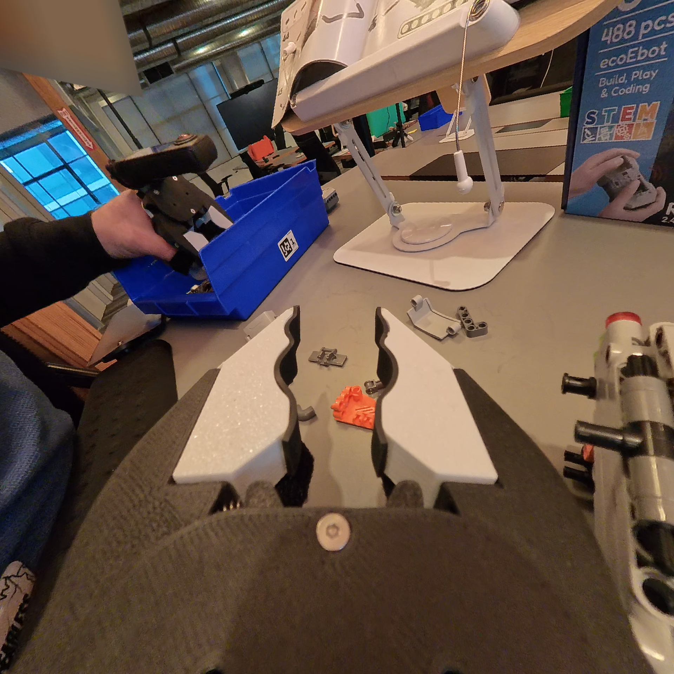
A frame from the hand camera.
How far is the blue printed carton at <620, 120> from where the picture was taken?
[A] 21.5 cm
[B] 12.8 cm
=> A
i need the depth for the light grey curved panel at <430, 321>
[A] 11.9 cm
[B] 5.8 cm
[C] 24.5 cm
=> C
Tell me how far into the scene the grey tabletop at <547, 292> sits, measured from the camera.
[A] 15.2 cm
[B] 22.6 cm
=> B
Report the depth value at the surface at <200, 342>.
[A] 36.8 cm
[B] 76.9 cm
[C] 160.9 cm
[D] 17.6 cm
=> A
What's the camera's distance to the surface at <327, 478>?
[A] 8.2 cm
[B] 18.1 cm
[C] 12.2 cm
=> B
